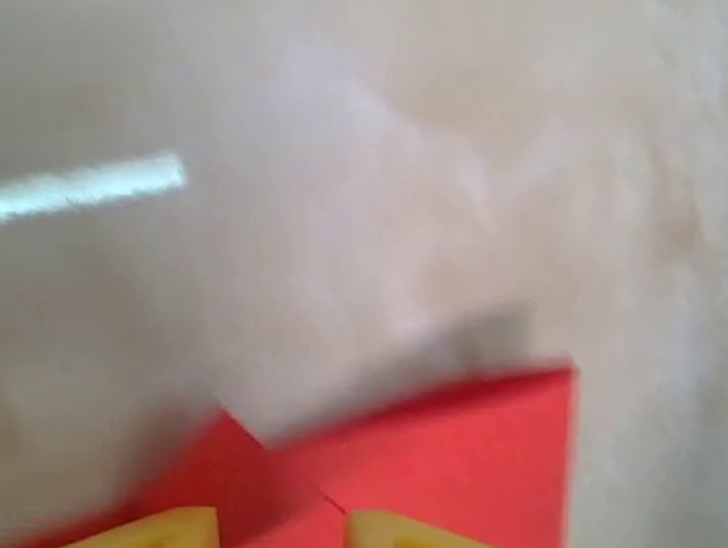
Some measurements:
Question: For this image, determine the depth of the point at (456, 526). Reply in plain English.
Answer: From the lens, the point at (456, 526) is about 0.126 metres away.

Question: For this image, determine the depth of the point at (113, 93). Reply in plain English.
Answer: From the lens, the point at (113, 93) is about 0.079 metres away.

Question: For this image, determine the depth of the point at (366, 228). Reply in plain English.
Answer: From the lens, the point at (366, 228) is about 0.108 metres away.

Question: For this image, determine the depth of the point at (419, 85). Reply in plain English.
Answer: From the lens, the point at (419, 85) is about 0.113 metres away.

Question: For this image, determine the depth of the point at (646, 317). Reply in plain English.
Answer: From the lens, the point at (646, 317) is about 0.172 metres away.

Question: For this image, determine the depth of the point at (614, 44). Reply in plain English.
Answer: From the lens, the point at (614, 44) is about 0.150 metres away.

